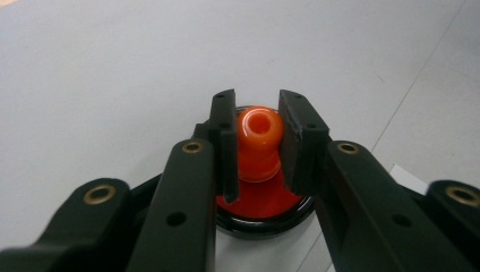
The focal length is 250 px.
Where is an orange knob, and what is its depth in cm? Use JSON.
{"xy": [258, 121], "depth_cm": 9.6}
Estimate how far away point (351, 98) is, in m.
0.16
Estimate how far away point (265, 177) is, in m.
0.10
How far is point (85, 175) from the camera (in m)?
0.12
